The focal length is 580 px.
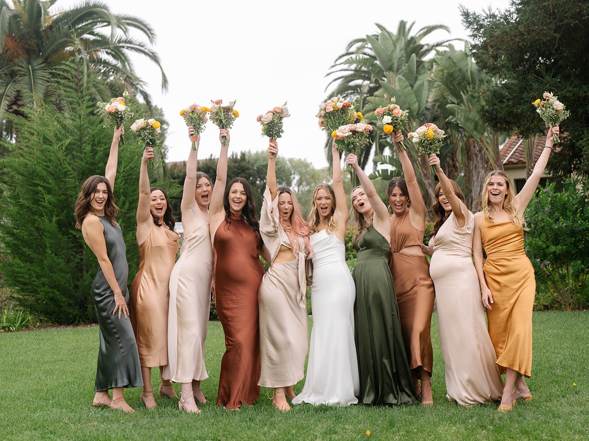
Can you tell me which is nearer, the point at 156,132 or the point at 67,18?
the point at 156,132

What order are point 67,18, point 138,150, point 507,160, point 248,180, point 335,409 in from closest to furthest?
point 335,409
point 138,150
point 67,18
point 507,160
point 248,180

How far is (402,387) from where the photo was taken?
616 cm

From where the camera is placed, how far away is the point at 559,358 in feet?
27.2

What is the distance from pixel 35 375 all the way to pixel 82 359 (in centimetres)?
115

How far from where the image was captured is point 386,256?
6.52 m

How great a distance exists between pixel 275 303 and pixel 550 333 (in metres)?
6.35

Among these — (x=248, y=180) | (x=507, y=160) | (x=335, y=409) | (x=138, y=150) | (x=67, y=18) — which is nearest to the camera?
(x=335, y=409)

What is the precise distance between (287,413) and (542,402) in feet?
8.79

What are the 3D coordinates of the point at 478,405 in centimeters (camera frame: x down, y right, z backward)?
(190, 189, -590)

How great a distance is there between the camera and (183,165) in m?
41.8

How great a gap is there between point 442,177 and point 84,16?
19.4 metres

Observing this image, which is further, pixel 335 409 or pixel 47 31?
pixel 47 31

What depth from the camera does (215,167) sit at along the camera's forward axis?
139ft

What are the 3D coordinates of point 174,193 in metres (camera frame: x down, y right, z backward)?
(-0.70, -3.12, -15.08)

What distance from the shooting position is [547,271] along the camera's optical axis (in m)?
13.2

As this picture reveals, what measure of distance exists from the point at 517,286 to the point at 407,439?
7.08ft

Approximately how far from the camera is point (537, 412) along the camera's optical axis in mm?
5582

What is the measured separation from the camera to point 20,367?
9083 millimetres

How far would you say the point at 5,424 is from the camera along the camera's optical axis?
19.1ft

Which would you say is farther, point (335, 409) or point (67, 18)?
point (67, 18)

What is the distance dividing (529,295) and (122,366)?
4312 mm

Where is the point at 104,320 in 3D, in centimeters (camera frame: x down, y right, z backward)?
(106, -200, -611)
